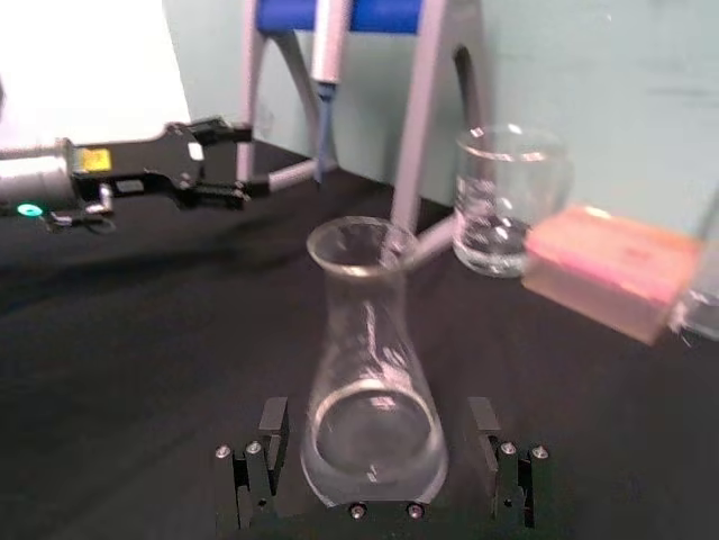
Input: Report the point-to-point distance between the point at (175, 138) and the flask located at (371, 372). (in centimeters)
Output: roughly 29 centimeters
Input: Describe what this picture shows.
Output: A robot's gripper faces a clear conical flask on a black surface, with another robot arm at the left, a pipette hanging from a stand, and a glass beaker and a box with a pinkish-orange lid behind.
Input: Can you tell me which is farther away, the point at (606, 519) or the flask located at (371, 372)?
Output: Looks like the point at (606, 519).
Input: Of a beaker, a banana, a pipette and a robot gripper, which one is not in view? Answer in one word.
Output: Banana
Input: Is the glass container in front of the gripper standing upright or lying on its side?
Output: It is standing upright.
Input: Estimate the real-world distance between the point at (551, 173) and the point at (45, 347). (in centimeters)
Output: I get 45 centimeters.
